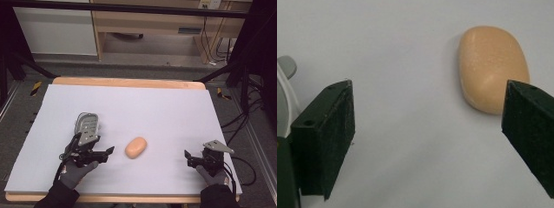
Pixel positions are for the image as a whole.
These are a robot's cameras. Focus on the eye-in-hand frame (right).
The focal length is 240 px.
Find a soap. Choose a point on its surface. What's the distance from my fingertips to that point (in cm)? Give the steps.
Where the fingertips would meet: at (423, 98), depth ≈ 11.4 cm
Soap: at (494, 67), depth ≈ 18.8 cm
Forward = object depth - fingertip depth = 18.8 - 11.4 = 7.4 cm
Right of the fingertips ≈ 6.2 cm
Down from the fingertips ≈ -1.9 cm
Total distance = √(forward² + right² + down²) = √(7.4² + 6.2² + (-1.9)²) = 9.8 cm
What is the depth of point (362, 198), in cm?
15.0
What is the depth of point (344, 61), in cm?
21.6
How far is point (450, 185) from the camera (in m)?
0.157
